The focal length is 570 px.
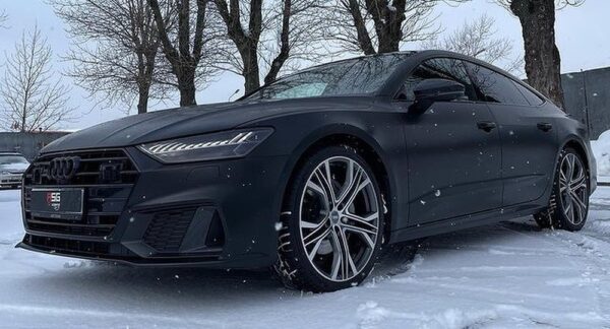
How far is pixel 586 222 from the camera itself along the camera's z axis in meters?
5.22

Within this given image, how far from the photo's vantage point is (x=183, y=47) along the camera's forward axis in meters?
16.7

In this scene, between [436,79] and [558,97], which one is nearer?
[436,79]

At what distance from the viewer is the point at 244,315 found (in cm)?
242

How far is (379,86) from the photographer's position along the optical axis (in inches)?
131

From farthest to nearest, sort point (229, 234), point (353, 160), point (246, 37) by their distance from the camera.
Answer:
point (246, 37)
point (353, 160)
point (229, 234)

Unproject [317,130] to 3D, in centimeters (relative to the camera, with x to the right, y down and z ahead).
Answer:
(6, -16, 271)

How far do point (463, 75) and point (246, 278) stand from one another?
211 cm

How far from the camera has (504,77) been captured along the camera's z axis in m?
4.48

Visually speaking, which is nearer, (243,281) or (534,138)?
(243,281)

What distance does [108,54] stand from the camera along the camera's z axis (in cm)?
1900

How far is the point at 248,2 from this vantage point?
16094 mm

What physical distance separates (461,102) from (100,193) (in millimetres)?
2315

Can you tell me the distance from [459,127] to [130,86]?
57.3ft

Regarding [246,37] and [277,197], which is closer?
[277,197]

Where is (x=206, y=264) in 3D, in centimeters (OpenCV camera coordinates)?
(-41, 42, 238)

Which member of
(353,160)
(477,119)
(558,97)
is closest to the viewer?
(353,160)

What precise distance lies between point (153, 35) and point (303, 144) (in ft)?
52.5

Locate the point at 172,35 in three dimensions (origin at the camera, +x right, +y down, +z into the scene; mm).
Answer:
(-3963, -3872, 17000)

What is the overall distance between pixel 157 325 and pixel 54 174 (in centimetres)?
101

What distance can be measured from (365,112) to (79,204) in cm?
149

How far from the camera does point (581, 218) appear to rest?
474 centimetres

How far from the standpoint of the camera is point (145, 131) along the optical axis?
263 cm
